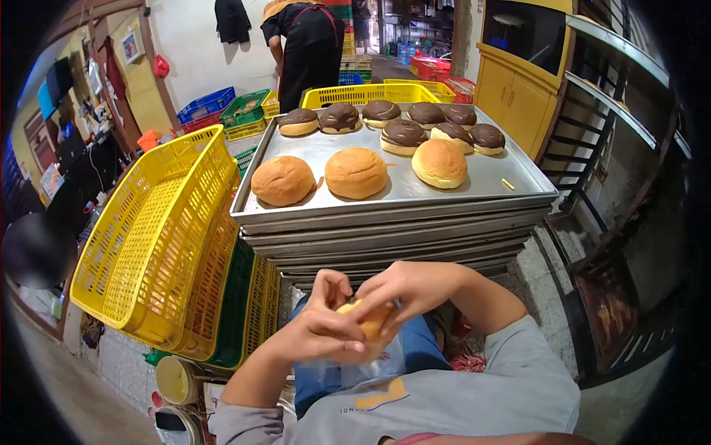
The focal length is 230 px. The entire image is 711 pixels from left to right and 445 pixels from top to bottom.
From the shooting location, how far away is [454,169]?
391mm

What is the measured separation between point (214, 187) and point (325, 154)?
1.015 ft

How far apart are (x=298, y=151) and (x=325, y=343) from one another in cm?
43.9

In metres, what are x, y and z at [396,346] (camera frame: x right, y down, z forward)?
(0.097, 0.266, 0.408)

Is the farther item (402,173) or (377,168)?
(402,173)

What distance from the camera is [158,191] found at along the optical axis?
24.18 inches

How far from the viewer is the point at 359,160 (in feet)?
1.240

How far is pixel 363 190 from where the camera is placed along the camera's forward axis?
38.1 centimetres

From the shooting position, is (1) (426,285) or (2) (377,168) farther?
(2) (377,168)

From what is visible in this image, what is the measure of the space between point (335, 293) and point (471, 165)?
423 mm

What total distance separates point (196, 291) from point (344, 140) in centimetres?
50.8

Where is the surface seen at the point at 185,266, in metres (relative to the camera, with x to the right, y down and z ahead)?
(-0.351, 0.105, 0.388)

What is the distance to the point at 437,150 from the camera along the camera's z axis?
0.396m

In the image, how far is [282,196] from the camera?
0.379m

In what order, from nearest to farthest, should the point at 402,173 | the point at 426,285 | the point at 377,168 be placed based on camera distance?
the point at 426,285 < the point at 377,168 < the point at 402,173

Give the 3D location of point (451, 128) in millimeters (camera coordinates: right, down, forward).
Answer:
(247, -213, 485)

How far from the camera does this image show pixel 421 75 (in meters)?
2.531

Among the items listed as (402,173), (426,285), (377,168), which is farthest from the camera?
(402,173)

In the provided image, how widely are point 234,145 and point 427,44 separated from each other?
431.8cm

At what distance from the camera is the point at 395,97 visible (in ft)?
3.491

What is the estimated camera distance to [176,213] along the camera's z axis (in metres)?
0.360

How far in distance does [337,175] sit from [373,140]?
215 millimetres

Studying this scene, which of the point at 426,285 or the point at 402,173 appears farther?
the point at 402,173
